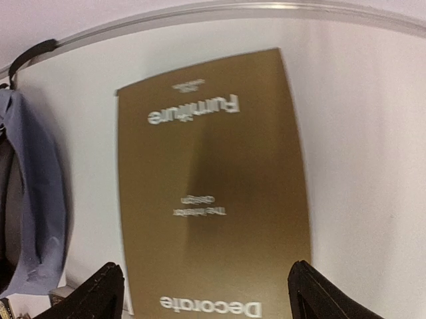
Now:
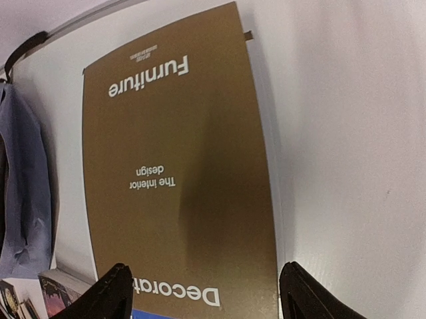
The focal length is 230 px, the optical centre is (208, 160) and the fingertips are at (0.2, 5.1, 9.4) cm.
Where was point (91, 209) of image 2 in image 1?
[128, 233]
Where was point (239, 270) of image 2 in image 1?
[282, 285]
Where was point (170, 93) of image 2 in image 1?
[219, 129]
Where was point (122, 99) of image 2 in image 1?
[165, 128]
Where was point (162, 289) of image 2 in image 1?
[204, 307]
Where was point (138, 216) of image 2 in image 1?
[182, 242]
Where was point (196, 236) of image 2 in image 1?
[242, 259]
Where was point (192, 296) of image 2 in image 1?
[235, 310]
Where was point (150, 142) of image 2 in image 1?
[198, 173]
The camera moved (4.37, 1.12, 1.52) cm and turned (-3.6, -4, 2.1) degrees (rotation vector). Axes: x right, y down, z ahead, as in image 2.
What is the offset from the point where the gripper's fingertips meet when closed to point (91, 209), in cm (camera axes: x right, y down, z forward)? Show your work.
Same point in image 1: (128, 233)
Lens distortion: too large to triangulate
Estimated depth ≈ 17.1 cm
Right of the camera ≈ -9.7 cm
Down from the camera ≈ 4.1 cm
Offset = (right, down, depth) - fingertips = (-9.7, 4.1, 17.1) - (0.2, 5.1, 9.4) = (-9.9, -1.0, 7.7) cm
Would closing now pinch that exact spot? no
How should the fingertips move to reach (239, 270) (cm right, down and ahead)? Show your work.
Same point in image 1: (282, 285)
Lens distortion: too large to triangulate
Estimated depth ≈ 12.1 cm
Right of the camera ≈ 1.8 cm
Down from the camera ≈ 6.3 cm
Offset = (right, down, depth) - fingertips = (1.8, 6.3, 12.1) - (0.2, 5.1, 9.4) = (1.6, 1.2, 2.7) cm
Would closing now pinch that exact spot? no
